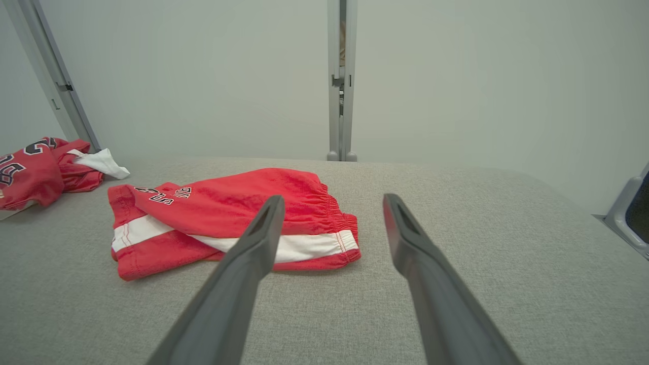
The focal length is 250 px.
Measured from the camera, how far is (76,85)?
896 millimetres

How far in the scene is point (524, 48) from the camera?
68.8cm

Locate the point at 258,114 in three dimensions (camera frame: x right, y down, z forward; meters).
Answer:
(-0.234, -0.240, 0.888)

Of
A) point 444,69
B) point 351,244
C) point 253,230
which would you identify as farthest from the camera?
point 444,69

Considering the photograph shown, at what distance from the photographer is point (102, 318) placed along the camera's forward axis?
0.796 feet

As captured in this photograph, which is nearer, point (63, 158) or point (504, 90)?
point (63, 158)

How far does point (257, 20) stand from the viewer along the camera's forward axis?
74.6 cm

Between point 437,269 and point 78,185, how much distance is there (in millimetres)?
605

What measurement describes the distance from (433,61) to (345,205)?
60.9 centimetres

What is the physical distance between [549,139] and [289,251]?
37.68 inches

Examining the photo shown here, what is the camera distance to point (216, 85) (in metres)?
0.853

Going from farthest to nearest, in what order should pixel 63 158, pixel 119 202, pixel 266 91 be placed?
1. pixel 266 91
2. pixel 63 158
3. pixel 119 202

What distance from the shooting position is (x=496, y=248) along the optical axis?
311 millimetres

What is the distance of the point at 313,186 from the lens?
0.329m

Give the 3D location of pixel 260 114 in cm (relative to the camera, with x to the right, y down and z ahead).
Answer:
(-22.5, -23.8, 88.9)

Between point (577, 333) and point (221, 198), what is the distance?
1.337 feet

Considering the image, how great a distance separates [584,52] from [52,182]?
127.1 centimetres

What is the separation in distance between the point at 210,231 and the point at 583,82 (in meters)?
1.047

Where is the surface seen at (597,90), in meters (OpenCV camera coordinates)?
(0.813, -0.273, 0.703)

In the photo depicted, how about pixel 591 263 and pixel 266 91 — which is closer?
pixel 591 263

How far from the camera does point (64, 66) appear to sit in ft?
2.826

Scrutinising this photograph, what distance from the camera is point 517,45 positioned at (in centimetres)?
68.7
